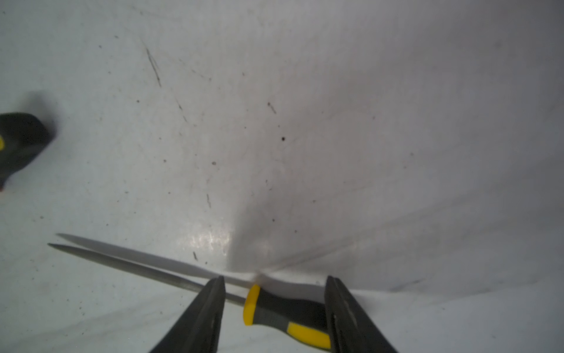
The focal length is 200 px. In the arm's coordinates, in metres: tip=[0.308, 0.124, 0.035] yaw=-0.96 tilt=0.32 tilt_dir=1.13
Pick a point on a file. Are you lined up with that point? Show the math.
File: pixel (284, 308)
Where the gripper would land: (283, 261)
Gap right in the picture ≈ 0.001 m
Gap up in the picture ≈ -0.023 m
Picture right, in the arm's axes = (cos(yaw), sin(yaw)) = (cos(-0.96), sin(-0.96)) = (0.574, -0.819)
Picture up, in the arm's axes = (-sin(yaw), cos(yaw)) = (0.819, 0.574)
Move = gap right · picture right + gap up · picture up = 0.001 · (0.574, -0.819) + (-0.023) · (0.819, 0.574) = (-0.018, -0.014) m
Goal = tip + move = (0.308, 0.124) + (-0.018, -0.014) = (0.290, 0.110) m
Distance to move = √((-0.018)² + (-0.014)²) = 0.023 m
Lined up (within 0.02 m)? 0.023 ≥ 0.02, so no
